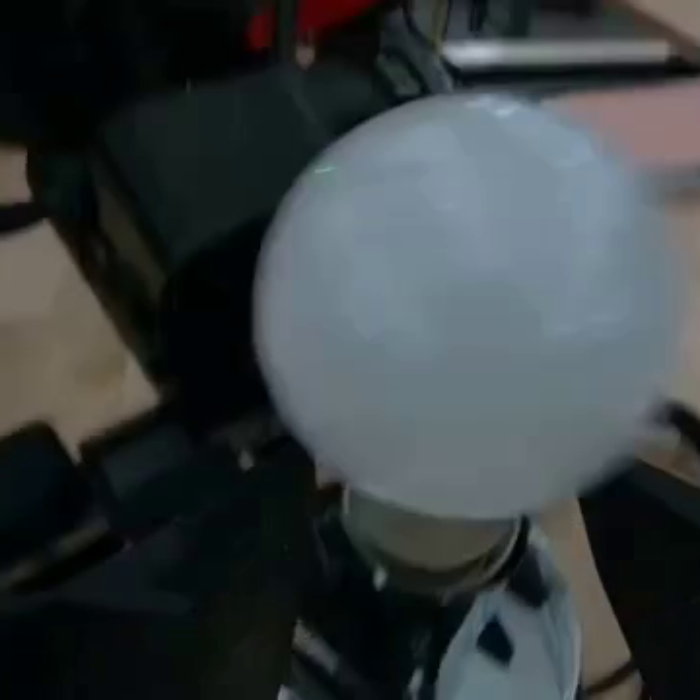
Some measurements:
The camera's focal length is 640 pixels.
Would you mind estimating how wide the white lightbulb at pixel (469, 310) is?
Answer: Something like 5.4 cm.
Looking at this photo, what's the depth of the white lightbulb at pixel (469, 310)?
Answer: 7.4 cm or so.
